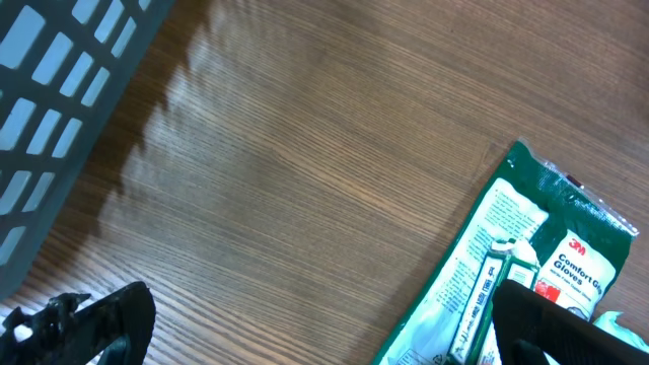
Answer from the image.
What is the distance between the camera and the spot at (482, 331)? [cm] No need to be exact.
25cm
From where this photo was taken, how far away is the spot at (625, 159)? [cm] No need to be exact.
30cm
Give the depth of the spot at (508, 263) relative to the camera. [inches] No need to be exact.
10in
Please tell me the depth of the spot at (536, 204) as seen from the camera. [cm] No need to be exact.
27cm
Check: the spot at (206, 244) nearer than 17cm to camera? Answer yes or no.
no
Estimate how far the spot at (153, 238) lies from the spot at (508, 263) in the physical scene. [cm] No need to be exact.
28cm
